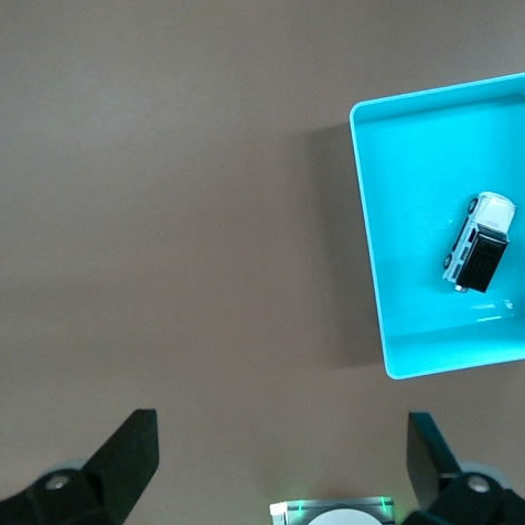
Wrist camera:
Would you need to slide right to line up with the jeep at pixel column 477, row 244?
yes
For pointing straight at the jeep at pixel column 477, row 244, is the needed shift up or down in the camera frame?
up
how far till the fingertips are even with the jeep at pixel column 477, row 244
37.0 cm
